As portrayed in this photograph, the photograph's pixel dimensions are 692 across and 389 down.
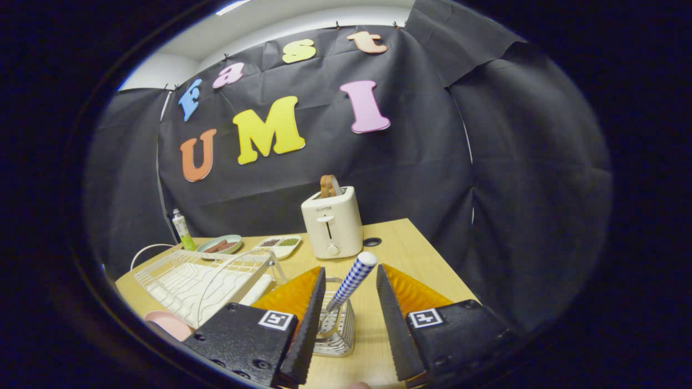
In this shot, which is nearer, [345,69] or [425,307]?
[425,307]

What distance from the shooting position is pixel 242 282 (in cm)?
31.2

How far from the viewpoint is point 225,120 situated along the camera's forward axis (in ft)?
2.28

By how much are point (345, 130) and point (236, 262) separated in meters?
0.69

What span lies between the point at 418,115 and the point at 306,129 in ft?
1.61

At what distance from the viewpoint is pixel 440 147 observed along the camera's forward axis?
2.157 ft

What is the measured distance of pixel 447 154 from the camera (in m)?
0.65

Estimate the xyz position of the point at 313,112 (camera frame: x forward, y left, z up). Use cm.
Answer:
(70.0, 14.5, 41.4)

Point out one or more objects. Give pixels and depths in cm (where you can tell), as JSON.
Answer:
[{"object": "white wire dish rack", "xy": [197, 278]}, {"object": "small white wire basket", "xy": [336, 326]}, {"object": "green dish", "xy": [220, 245], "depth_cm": 56.2}, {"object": "small green bottle", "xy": [181, 229]}, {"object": "white divided tray", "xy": [278, 244], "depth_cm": 54.5}, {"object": "blue-and-white checked handle", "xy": [352, 280], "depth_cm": 11.4}]

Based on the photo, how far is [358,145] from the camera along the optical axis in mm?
707

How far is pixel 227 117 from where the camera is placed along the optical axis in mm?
692

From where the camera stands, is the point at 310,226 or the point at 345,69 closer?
the point at 310,226

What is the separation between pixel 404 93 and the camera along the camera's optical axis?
25.74 inches

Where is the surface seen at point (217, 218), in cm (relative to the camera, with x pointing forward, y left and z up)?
(76.2, 69.1, -14.4)

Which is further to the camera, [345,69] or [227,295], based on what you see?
[345,69]

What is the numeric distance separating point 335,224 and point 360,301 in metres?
0.20

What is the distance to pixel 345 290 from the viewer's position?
4.72 inches

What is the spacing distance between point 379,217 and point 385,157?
0.28m
